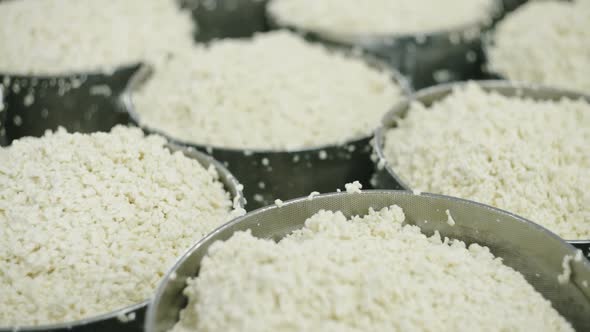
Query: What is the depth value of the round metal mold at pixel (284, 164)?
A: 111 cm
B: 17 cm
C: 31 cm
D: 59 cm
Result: A
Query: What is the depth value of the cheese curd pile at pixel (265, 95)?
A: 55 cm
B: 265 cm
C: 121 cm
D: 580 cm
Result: C
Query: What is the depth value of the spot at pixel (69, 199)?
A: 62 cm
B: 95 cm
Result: B
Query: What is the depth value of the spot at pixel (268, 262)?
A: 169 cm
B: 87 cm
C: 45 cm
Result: B
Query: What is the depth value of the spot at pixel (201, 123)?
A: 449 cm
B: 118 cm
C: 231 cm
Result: B
